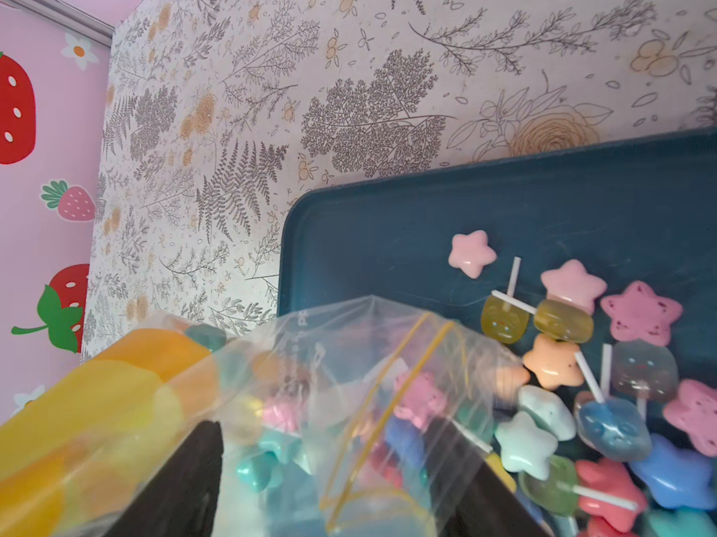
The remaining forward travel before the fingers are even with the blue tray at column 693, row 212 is 7.0 cm.
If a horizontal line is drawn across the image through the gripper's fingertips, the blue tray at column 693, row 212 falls above it.
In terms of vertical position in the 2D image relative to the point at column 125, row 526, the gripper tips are further up.
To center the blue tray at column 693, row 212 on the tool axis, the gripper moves 15.0 cm right and 3.7 cm up.
